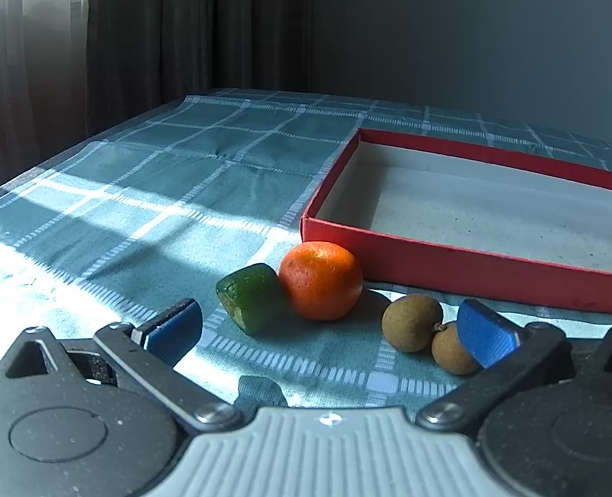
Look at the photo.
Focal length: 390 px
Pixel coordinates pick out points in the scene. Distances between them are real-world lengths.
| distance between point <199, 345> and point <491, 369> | 14.3 cm. |
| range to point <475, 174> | 34.8 cm. |
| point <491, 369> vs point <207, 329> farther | Point <207, 329>. |
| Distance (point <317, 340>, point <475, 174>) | 25.3 cm. |
